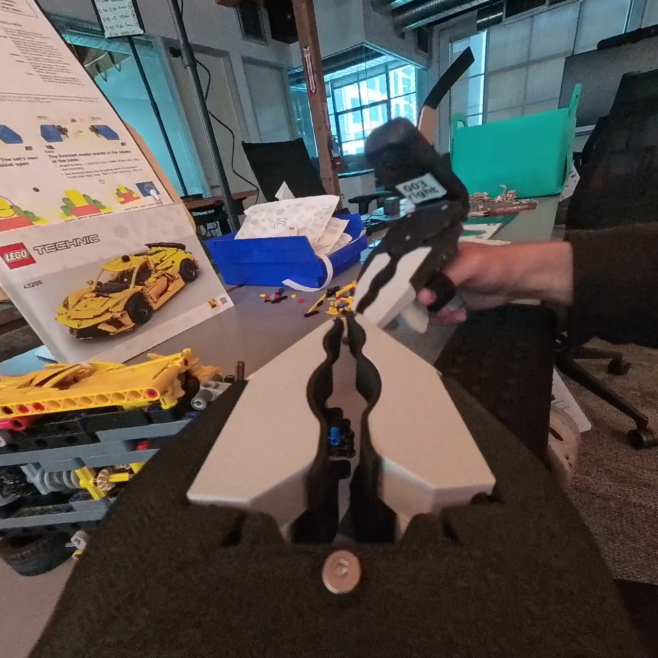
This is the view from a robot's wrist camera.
**Question:** How much more depth does the surface at [262, 124] have than the surface at [580, 223]?
**Answer:** 420.4 cm.

**Question:** How much more depth does the surface at [568, 136] have than the surface at [523, 378]?
**Answer:** 83.8 cm.

**Question:** How much more depth does the surface at [644, 156] have than the surface at [492, 560]?
**Answer:** 86.2 cm.

**Question:** Tell me the distance between the camera and the surface at [599, 30].
**Answer:** 486.7 cm or so.

**Question:** I want to know how far the surface at [492, 560] is from the surface at [262, 124].
**Answer:** It's about 621.0 cm.

